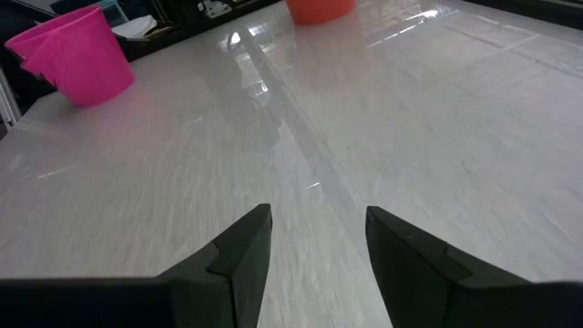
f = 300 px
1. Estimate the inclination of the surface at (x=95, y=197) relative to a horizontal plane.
about 0°
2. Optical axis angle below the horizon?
about 42°
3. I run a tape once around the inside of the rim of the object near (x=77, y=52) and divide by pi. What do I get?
about 5 in
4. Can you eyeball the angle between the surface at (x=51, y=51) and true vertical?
about 15°
